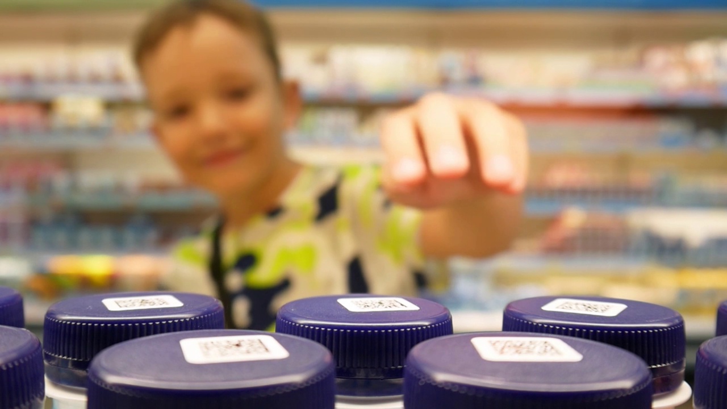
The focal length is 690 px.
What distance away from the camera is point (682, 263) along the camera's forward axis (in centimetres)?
324

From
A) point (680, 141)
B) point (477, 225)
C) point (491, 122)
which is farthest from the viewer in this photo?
point (680, 141)

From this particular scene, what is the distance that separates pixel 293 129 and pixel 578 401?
2.98 meters

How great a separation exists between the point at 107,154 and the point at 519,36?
2.31 meters

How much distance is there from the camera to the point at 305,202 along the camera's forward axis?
1.67 metres

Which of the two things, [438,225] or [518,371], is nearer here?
[518,371]

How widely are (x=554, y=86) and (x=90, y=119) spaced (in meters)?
2.25

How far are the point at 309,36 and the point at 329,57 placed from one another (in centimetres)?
33

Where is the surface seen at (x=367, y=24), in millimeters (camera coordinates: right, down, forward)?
(19, -912, 3520)

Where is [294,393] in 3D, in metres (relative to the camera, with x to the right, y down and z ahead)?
(-0.04, 0.11, 0.40)

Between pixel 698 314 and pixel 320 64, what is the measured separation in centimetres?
212

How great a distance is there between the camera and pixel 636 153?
353 cm

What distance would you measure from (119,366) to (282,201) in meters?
1.29

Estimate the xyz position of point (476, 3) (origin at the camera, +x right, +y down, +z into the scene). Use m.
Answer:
(0.52, -0.93, 3.22)

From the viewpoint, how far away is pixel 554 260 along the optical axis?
3242 mm

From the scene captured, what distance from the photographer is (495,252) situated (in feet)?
4.44

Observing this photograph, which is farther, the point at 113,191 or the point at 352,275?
the point at 113,191

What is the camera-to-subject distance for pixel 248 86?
1.63 m

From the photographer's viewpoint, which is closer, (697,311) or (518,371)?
(518,371)

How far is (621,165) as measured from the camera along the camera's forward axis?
3.57m

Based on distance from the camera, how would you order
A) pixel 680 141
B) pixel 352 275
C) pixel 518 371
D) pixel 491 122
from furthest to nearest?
pixel 680 141, pixel 352 275, pixel 491 122, pixel 518 371

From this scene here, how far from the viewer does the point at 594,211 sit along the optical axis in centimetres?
321

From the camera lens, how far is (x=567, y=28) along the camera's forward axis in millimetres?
3506
